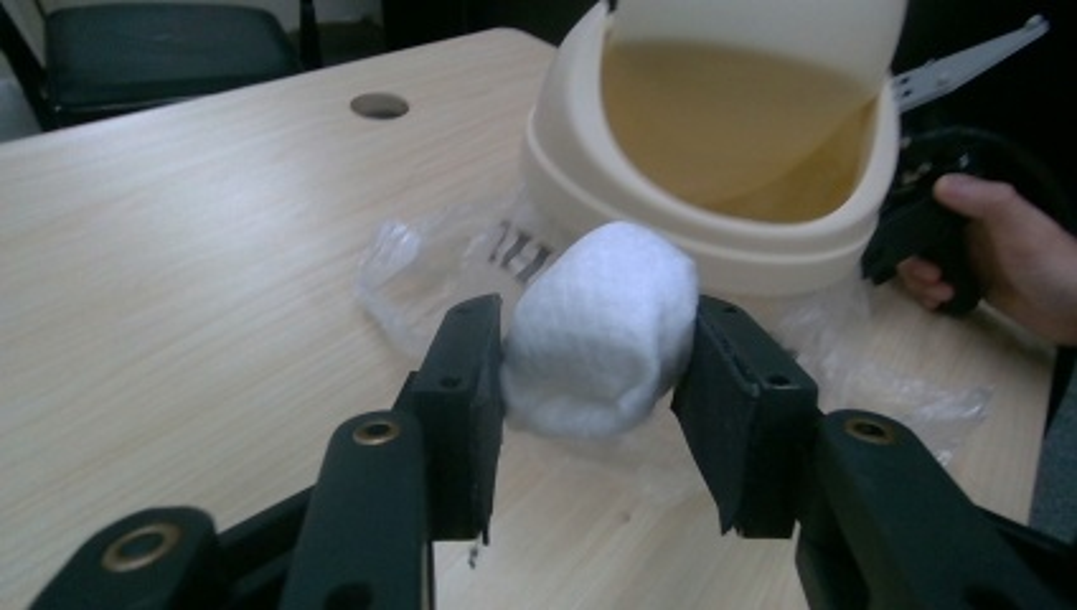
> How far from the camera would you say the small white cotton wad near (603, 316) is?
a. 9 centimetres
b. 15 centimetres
a
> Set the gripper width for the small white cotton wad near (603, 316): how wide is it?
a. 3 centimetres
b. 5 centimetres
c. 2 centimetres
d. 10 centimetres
a
